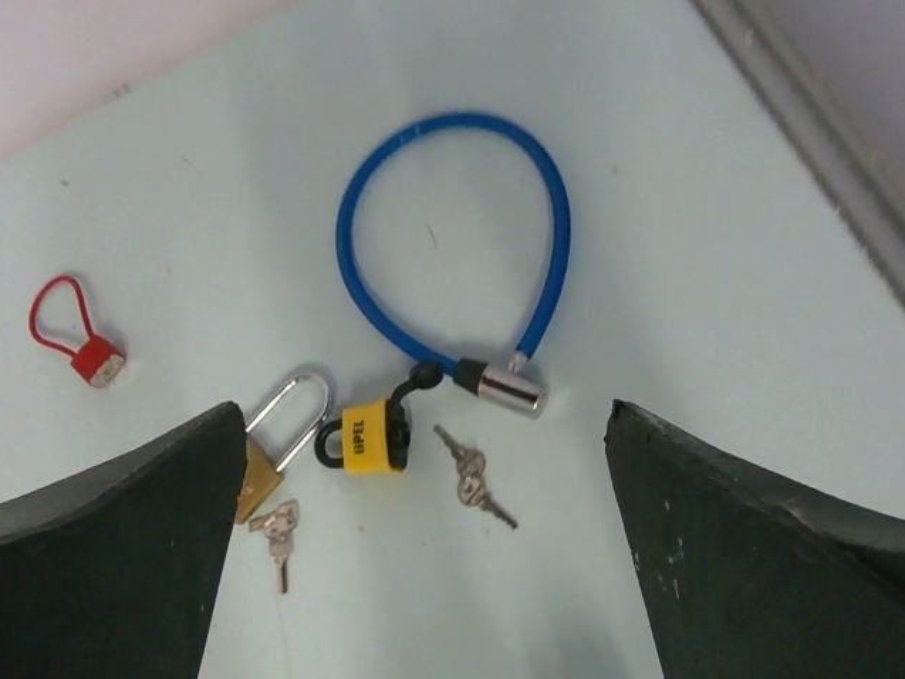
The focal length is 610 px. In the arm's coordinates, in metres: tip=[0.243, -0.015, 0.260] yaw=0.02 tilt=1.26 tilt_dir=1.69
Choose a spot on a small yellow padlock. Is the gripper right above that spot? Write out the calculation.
Small yellow padlock: at (371, 425)
Going straight down, the gripper lands at: (556, 508)
Error right in the image ≈ -0.110 m
Error up in the image ≈ 0.052 m
Image right, in the arm's axes = (cos(yaw), sin(yaw)) = (cos(0.02), sin(0.02)) = (1.000, 0.020)
Image up, in the arm's axes = (-sin(yaw), cos(yaw)) = (-0.020, 1.000)
Move = error right × image right + error up × image up = -0.110 × (1.000, 0.020) + 0.052 × (-0.020, 1.000) = (-0.111, 0.050) m
Target = tip + move = (0.243, -0.015) + (-0.111, 0.050) = (0.132, 0.035) m
Distance to move = √((-0.111)² + 0.050²) = 0.122 m
Lined up (within 0.02 m)? 0.122 ≥ 0.02, so no
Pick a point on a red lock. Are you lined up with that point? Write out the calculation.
Red lock: at (98, 358)
Going straight down, the gripper lands at: (556, 508)
Error right in the image ≈ -0.356 m
Error up in the image ≈ 0.126 m
Image right, in the arm's axes = (cos(yaw), sin(yaw)) = (cos(0.02), sin(0.02)) = (1.000, 0.020)
Image up, in the arm's axes = (-sin(yaw), cos(yaw)) = (-0.020, 1.000)
Move = error right × image right + error up × image up = -0.356 × (1.000, 0.020) + 0.126 × (-0.020, 1.000) = (-0.359, 0.119) m
Target = tip + move = (0.243, -0.015) + (-0.359, 0.119) = (-0.116, 0.104) m
Distance to move = √((-0.359)² + 0.119²) = 0.378 m
Lined up (within 0.02 m)? 0.378 ≥ 0.02, so no
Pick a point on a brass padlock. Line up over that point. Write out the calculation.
Brass padlock: at (262, 476)
Going straight down, the gripper lands at: (556, 508)
Error right in the image ≈ -0.198 m
Error up in the image ≈ 0.026 m
Image right, in the arm's axes = (cos(yaw), sin(yaw)) = (cos(0.02), sin(0.02)) = (1.000, 0.020)
Image up, in the arm's axes = (-sin(yaw), cos(yaw)) = (-0.020, 1.000)
Move = error right × image right + error up × image up = -0.198 × (1.000, 0.020) + 0.026 × (-0.020, 1.000) = (-0.199, 0.022) m
Target = tip + move = (0.243, -0.015) + (-0.199, 0.022) = (0.044, 0.007) m
Distance to move = √((-0.199)² + 0.022²) = 0.200 m
Lined up before moving (within 0.02 m)? 0.200 ≥ 0.02, so no
